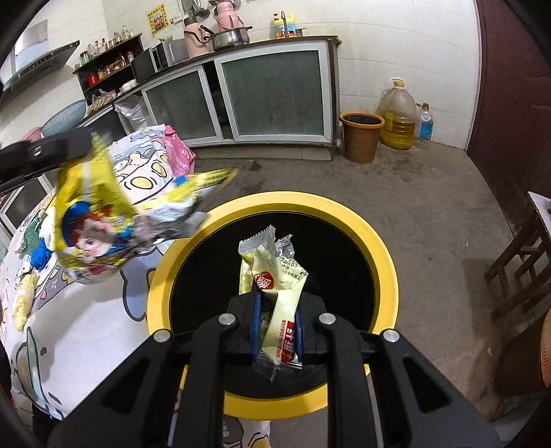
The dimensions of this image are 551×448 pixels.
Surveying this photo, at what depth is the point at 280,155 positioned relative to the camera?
50.94 inches

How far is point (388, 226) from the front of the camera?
2.718 feet

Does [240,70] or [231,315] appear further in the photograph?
[240,70]

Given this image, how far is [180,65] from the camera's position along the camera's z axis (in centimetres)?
93.8

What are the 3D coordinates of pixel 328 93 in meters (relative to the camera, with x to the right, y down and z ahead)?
(0.264, -0.652, 0.895)

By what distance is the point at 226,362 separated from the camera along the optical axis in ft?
0.210

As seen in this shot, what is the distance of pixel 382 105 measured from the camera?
120.6 centimetres

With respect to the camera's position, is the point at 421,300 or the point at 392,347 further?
the point at 421,300

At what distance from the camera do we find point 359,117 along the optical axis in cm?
114.7

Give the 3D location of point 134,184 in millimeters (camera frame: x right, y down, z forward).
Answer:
(-263, -74, 326)

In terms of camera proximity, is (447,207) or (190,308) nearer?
(190,308)

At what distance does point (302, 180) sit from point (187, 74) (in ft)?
3.259

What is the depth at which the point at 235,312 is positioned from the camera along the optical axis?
0.274 ft

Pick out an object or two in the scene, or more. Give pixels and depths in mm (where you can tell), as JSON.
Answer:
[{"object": "yellow bin", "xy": [271, 206], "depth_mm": 292}, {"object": "oil jug", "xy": [399, 114], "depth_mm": 1100}, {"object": "pale yellow wrapper", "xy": [275, 275], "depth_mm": 101}, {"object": "table", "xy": [86, 327]}, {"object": "brown bucket", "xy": [362, 136], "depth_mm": 1033}]

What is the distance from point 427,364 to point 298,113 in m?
1.197

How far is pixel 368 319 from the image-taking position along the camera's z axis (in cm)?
18.6

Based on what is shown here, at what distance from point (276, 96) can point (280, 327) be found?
117.6 cm

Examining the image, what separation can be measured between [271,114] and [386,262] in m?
1.128
